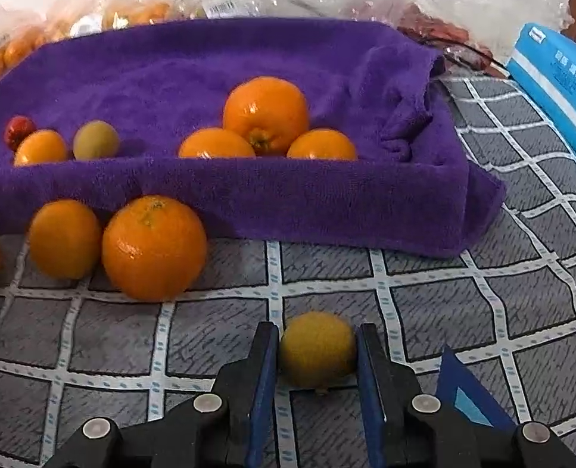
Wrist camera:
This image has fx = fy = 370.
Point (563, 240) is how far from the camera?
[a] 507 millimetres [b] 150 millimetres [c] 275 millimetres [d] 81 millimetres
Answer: b
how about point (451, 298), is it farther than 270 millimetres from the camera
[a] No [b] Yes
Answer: a
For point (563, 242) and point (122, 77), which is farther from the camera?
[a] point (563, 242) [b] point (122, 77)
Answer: b
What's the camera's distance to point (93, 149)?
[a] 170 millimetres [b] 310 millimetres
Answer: a
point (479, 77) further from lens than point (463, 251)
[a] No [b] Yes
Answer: b
